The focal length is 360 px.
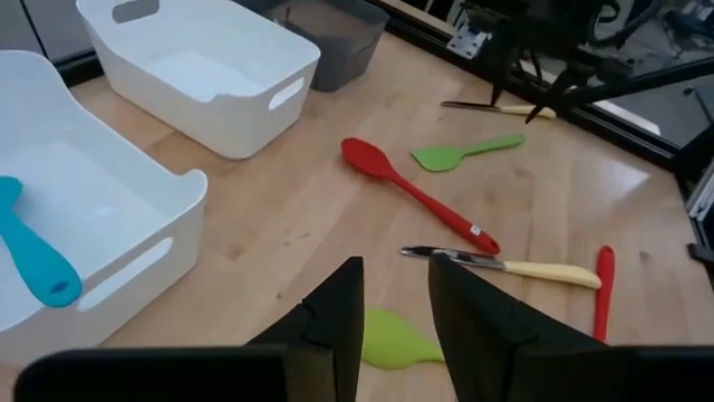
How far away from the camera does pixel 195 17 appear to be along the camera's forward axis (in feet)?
1.357

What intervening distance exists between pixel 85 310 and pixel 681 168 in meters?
0.778

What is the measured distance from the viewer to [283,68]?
405 mm

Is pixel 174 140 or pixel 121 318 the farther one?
pixel 174 140

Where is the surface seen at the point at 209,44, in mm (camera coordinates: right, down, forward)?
(-182, -195, 434)

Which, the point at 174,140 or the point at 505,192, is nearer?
the point at 174,140

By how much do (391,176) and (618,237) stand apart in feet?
0.971

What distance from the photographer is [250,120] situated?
32.0 centimetres

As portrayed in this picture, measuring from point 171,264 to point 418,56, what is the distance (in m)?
0.533

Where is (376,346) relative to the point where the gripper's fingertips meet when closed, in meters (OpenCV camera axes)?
(0.002, 0.085, 0.155)

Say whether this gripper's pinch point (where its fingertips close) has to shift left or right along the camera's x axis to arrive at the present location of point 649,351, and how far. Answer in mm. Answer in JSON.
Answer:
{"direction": "right", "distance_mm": 18}

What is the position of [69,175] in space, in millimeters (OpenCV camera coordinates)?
(-236, -24, 291)

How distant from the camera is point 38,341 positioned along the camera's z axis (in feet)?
0.557

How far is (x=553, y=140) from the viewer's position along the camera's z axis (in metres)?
0.554

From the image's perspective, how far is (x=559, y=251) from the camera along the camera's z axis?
0.391 metres

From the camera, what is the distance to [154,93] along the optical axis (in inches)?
13.16

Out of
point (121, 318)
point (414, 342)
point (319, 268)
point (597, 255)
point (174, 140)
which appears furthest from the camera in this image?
point (597, 255)

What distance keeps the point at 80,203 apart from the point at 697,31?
178.88 inches

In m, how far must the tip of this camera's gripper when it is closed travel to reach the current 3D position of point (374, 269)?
0.208

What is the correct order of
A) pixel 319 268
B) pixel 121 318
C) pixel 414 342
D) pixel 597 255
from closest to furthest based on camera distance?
pixel 121 318 → pixel 414 342 → pixel 319 268 → pixel 597 255

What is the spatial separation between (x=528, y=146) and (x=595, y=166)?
0.111m

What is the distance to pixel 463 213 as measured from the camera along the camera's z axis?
391 mm

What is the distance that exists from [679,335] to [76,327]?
1.653ft

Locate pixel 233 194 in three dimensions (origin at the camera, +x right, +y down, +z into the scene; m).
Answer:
(-0.114, -0.009, 0.326)

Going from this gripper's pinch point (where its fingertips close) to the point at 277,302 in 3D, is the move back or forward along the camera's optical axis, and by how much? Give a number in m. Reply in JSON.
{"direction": "forward", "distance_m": 0.163}

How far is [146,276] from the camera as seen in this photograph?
0.724 feet

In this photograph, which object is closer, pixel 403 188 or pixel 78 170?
pixel 78 170
